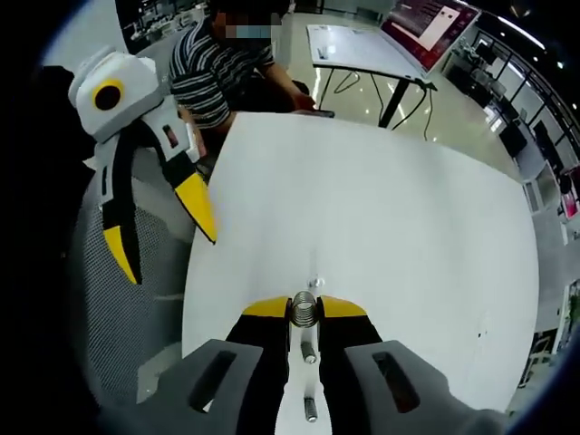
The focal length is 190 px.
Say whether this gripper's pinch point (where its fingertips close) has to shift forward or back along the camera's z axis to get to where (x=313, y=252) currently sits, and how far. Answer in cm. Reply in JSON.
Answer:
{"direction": "forward", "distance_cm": 14.8}

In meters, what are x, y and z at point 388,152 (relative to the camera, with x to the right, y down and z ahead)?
(0.191, -0.131, 0.358)

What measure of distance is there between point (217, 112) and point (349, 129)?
0.417m

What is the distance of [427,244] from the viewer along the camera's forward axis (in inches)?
11.22

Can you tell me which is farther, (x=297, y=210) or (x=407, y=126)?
(x=407, y=126)

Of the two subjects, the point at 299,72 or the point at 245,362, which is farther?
the point at 299,72

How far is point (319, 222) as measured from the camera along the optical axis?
0.291 metres

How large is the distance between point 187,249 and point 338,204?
0.265 m

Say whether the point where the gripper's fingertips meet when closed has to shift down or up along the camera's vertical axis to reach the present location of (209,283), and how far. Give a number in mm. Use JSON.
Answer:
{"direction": "down", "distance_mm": 38}

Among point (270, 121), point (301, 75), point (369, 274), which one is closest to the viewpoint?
point (369, 274)

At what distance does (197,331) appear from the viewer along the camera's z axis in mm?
215

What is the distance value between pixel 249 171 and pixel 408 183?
30.2 cm

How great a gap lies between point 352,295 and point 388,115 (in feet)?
2.221

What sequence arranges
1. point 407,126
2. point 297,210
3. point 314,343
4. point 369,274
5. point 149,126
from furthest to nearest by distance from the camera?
point 407,126 → point 297,210 → point 369,274 → point 314,343 → point 149,126

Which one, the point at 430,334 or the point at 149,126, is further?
the point at 430,334

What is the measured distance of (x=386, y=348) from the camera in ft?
0.170

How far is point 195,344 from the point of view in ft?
0.675

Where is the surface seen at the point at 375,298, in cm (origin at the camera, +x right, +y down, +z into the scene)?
(11.5, 12.4, 24.9)

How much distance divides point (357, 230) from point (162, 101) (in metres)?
0.298

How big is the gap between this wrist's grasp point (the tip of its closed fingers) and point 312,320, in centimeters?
2.7

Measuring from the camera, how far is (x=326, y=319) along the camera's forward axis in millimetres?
81

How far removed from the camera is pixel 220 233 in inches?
10.91

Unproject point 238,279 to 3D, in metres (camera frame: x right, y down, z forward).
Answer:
(-0.083, 0.091, 0.252)

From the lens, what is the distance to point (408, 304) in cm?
24.4

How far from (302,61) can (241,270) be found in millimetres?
2460

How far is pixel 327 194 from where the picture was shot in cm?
31.1

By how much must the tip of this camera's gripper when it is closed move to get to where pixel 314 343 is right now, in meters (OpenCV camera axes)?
(0.018, 0.116, 0.095)
